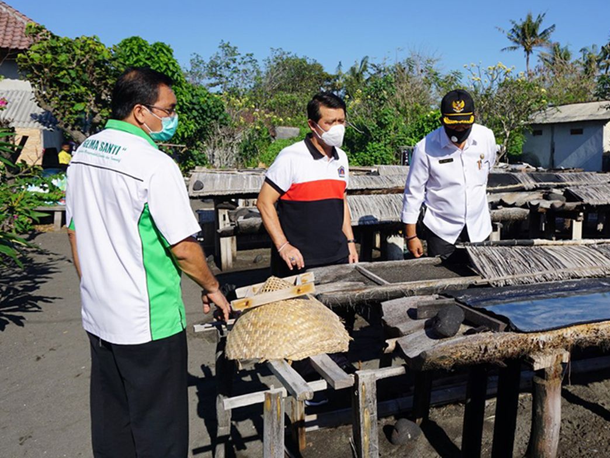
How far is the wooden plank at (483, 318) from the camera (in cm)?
297.2
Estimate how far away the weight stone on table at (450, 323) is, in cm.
280.1
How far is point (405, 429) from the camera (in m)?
4.031
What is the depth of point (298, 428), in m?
3.885
